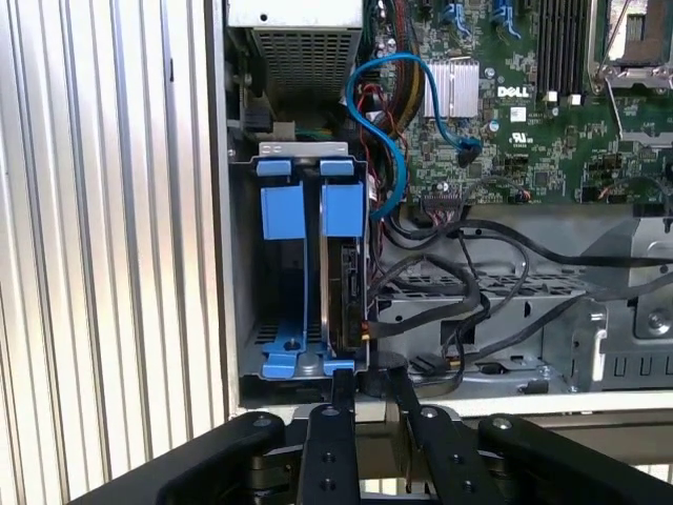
Depth ordering question: the spot at x=441, y=369 in front of the spot at x=575, y=168 relative to the camera?
Answer:
Yes
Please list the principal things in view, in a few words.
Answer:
Circuit board, cables, blue drive caddies, heatsink, metal chassis, black gripper
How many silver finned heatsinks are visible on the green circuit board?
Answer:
There is one silver finned heatsink on the green circuit board.
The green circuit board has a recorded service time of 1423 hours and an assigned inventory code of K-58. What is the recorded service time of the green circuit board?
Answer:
The recorded service time of the green circuit board is 1423 hours.
From the camera's point of view, is the disk at x=344, y=285 more than 48 centimetres away?
Answer:
No
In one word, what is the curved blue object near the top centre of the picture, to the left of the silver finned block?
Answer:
Cable
